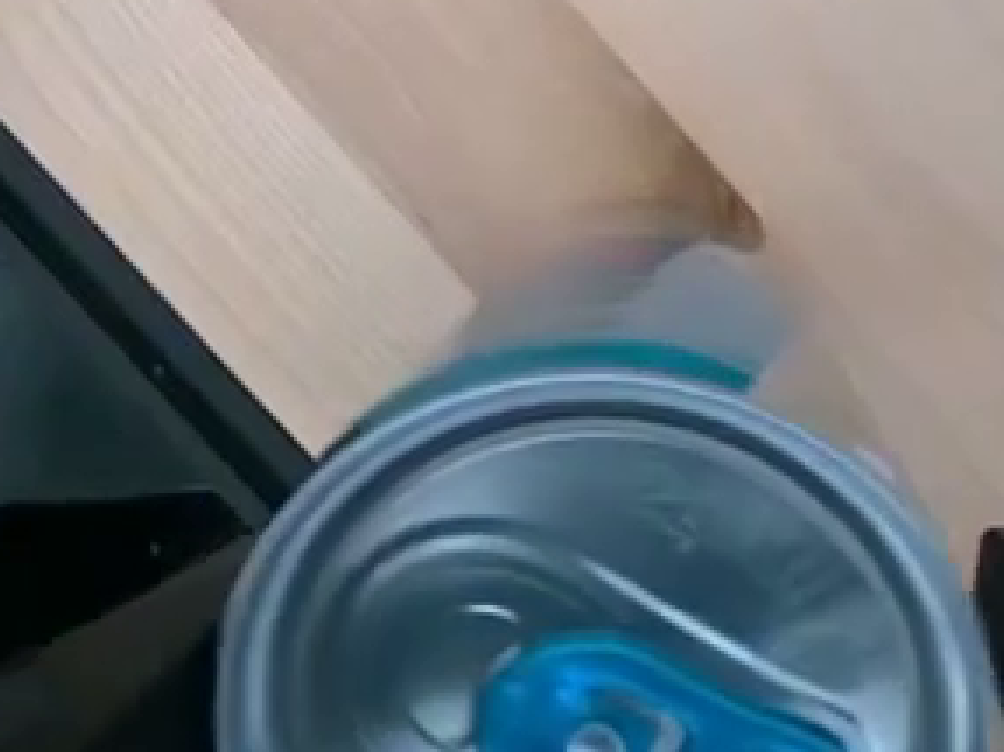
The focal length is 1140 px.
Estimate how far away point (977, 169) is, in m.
0.191
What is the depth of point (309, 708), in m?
0.084
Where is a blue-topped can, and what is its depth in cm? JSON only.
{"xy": [599, 718], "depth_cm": 8.6}
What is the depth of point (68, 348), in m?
0.214
